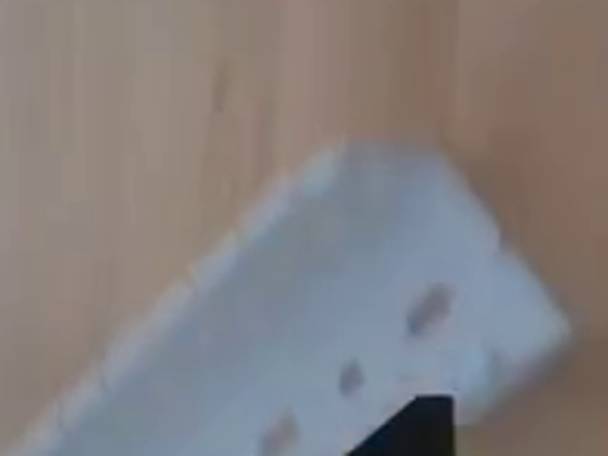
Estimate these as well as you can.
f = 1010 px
How far from the camera would you say the surface at (76, 122) is, in inches?

10.3

I want to know how far the surface at (345, 212) is from the camera. Use inches.

8.7

Estimate the distance that separates the surface at (528, 398) and the surface at (76, 122). Use inches.

5.2

What is the depth value of the surface at (528, 398), in inches?

7.9

